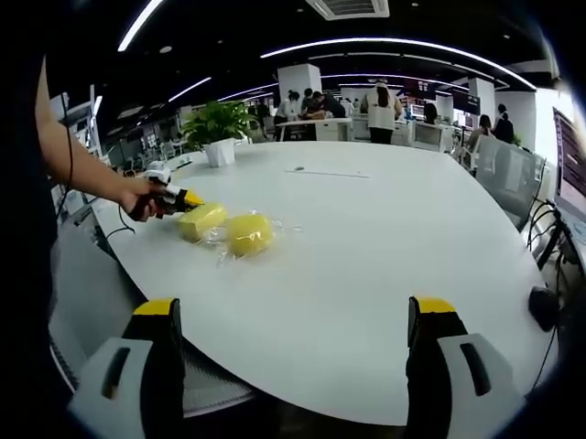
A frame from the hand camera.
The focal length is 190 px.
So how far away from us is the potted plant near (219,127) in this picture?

around 0.761 m

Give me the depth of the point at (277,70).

around 4.698 m

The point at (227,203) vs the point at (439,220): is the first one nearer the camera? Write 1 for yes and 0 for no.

0

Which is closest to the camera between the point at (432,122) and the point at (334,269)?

the point at (334,269)

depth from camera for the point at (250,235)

around 0.298 m

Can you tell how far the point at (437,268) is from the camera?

around 0.225 m

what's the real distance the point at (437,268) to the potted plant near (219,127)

around 0.911 m

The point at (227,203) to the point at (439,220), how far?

around 0.515 m

